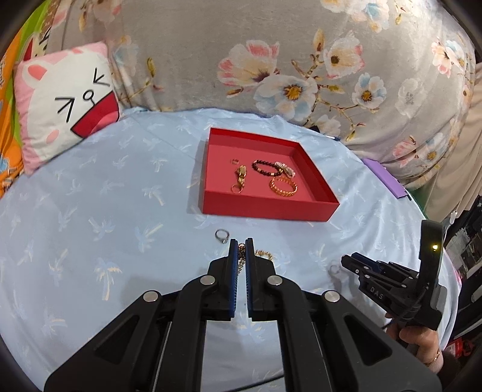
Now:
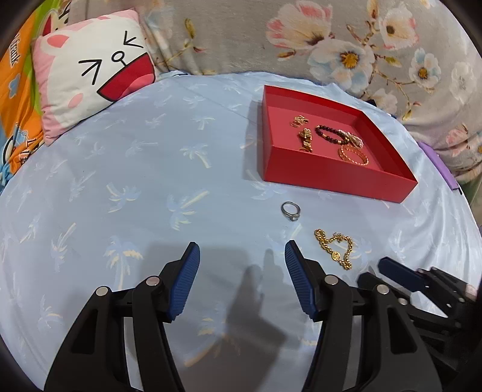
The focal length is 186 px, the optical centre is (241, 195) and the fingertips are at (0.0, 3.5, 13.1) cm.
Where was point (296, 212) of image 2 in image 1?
[226, 236]
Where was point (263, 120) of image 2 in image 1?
[206, 161]
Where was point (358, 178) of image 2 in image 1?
[278, 208]
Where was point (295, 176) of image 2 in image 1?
[226, 210]
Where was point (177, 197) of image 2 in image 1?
[142, 229]
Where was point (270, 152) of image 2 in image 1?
[204, 194]
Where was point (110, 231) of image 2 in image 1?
[95, 253]
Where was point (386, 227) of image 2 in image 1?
[308, 242]
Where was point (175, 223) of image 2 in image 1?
[142, 248]
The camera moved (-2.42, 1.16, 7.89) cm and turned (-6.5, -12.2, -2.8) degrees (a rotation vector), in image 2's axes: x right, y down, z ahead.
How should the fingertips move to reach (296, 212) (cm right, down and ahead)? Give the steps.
In image 1: (226, 236)
Lens distortion: small
With the camera's turn undone = (226, 236) rotated by (6.5, 12.2, 2.8) degrees = (264, 215)
Parallax in x = 264 − 296 = -32 px
Pixels from centre = 264 − 241 = 23 px
Depth = (focal length × move right − pixels from centre × move ahead) / parallax = (186 × (-2.42) − 23 × 7.89) / (-32) = (-450.12 − 181.47) / (-32) = -631.59 / (-32) = 19.7 cm
Right of the camera ≈ 6.0 cm
Down from the camera ≈ 1.8 cm
Offset = (right, down, depth) − fingertips = (6.0, 1.8, 19.7) − (0.0, 3.5, 13.1) = (6.0, -1.7, 6.6) cm
Would the fingertips close on that exact spot? no
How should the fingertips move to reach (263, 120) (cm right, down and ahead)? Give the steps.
In image 1: (206, 161)
Lens distortion: too large to triangulate
Estimated depth ≈ 27.7 cm
Right of the camera ≈ 3.6 cm
Down from the camera ≈ -12.0 cm
Offset = (right, down, depth) − fingertips = (3.6, -12.0, 27.7) − (0.0, 3.5, 13.1) = (3.6, -15.5, 14.6) cm
Would the fingertips close on that exact spot? no
